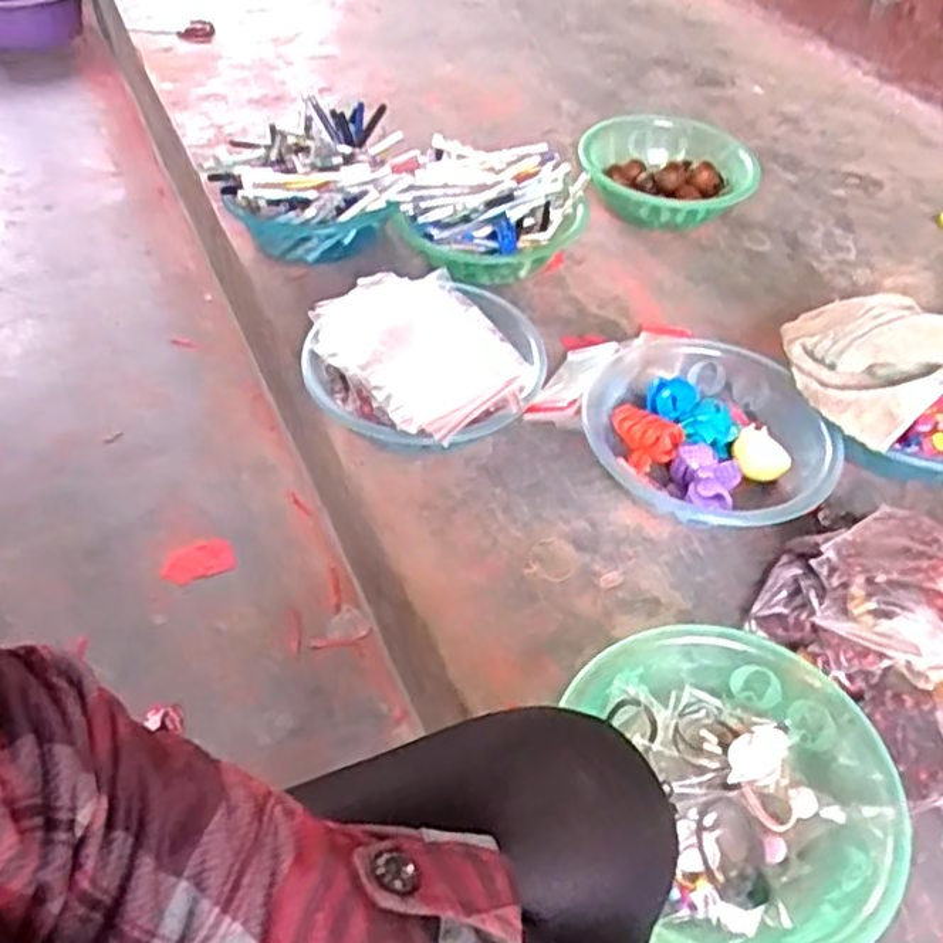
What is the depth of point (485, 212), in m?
0.96
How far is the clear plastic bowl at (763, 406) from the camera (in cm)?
85.2
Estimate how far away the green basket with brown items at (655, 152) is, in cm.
117.0
